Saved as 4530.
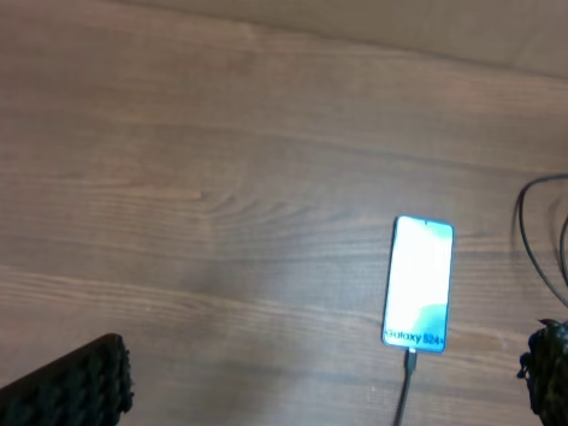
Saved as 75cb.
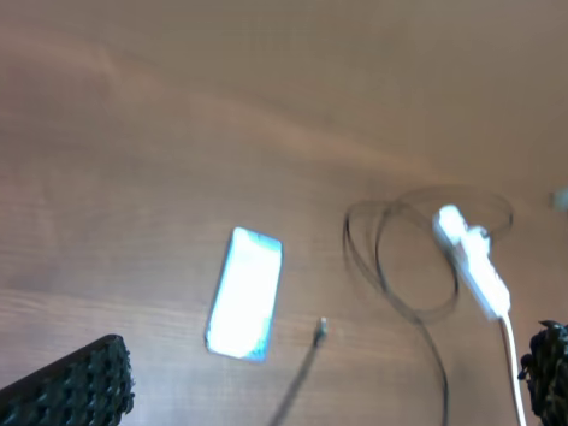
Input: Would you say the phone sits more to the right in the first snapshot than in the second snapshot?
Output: yes
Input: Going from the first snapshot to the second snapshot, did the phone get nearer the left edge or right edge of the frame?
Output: left edge
